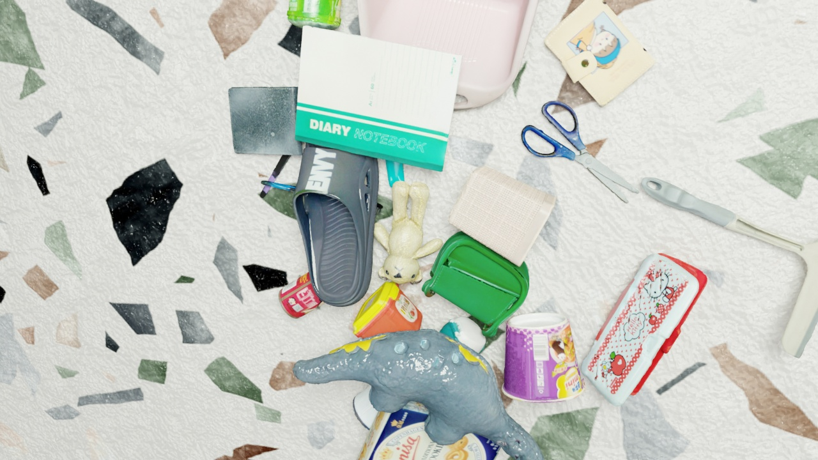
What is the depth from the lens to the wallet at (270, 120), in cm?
84.5
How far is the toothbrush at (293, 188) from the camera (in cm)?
85.9
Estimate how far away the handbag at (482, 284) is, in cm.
80.9
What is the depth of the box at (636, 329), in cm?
76.0
